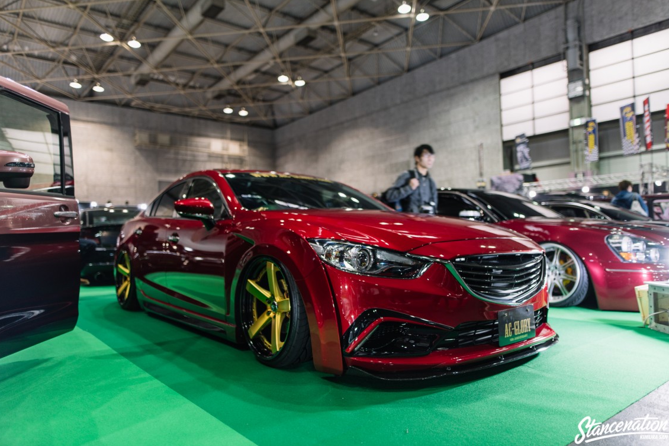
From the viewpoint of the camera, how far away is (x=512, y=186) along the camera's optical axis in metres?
12.2

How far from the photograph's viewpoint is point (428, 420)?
1706 mm

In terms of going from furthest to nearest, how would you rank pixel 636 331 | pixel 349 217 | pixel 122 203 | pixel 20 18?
pixel 122 203 > pixel 20 18 > pixel 636 331 > pixel 349 217

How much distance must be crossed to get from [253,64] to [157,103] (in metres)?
7.18

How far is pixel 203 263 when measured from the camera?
9.07ft

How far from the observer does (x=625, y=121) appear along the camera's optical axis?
12.5 m

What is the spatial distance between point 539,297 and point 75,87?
22605 mm

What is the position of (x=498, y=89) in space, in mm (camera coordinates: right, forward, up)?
(5929, 15584, 4829)

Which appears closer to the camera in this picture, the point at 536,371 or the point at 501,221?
the point at 536,371

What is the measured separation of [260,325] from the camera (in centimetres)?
237

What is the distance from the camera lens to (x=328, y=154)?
75.6 feet

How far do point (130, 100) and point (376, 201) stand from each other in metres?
22.0

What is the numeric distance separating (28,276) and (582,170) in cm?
1492

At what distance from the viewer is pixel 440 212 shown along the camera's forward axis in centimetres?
501

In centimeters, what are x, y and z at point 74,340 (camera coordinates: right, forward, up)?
(-184, 307, -83)

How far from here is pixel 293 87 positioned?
21.2 metres

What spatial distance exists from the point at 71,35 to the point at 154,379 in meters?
17.7

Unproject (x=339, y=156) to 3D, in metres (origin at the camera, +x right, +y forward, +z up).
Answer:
(0.26, 22.40, 3.44)

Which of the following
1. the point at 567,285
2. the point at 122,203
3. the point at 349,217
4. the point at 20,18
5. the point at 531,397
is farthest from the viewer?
the point at 122,203

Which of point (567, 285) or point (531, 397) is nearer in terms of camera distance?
point (531, 397)

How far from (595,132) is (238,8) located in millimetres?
11894

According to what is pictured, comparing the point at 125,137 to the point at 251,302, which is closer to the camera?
the point at 251,302

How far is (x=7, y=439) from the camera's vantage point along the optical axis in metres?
1.62
